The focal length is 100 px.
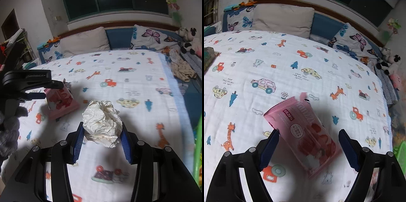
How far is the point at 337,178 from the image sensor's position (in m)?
0.126

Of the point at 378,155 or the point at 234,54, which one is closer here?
the point at 378,155

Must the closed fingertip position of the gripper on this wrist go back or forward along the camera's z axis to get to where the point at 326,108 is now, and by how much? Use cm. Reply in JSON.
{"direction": "forward", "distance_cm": 6.1}

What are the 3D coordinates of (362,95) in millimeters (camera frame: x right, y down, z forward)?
(172, -19, 249)

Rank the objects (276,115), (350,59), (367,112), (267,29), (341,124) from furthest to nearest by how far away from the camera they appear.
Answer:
(267,29) → (350,59) → (367,112) → (341,124) → (276,115)

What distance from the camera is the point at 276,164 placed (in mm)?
117

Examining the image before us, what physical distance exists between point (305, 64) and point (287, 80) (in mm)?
76

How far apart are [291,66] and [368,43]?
3.543 ft

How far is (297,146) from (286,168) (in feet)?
0.161

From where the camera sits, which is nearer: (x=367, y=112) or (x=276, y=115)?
(x=276, y=115)

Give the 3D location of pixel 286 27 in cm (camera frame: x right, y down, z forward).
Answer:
(-17.0, -66.3, 66.5)

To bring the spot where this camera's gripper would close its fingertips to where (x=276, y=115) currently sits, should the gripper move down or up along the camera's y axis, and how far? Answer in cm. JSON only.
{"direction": "up", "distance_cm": 2.1}

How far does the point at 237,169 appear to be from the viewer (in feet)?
0.169

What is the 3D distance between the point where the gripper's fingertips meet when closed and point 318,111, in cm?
6.0

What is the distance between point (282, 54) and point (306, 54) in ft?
0.228

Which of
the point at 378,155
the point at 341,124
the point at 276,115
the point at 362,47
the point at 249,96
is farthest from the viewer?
the point at 362,47

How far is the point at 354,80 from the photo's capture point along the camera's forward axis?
10.63 inches

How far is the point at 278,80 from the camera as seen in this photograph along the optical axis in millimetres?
188

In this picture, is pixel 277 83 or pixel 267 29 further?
pixel 267 29

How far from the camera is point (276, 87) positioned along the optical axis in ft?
0.587

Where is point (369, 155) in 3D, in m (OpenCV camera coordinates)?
(0.054, 0.045, 0.056)

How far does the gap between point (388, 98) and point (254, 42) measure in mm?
1115

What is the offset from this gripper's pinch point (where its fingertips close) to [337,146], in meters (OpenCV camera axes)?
(0.053, 0.037, 0.018)

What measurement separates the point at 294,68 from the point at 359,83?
0.681 ft

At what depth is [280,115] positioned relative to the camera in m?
0.127

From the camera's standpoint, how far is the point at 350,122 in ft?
0.625

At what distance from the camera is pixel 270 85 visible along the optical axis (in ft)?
0.583
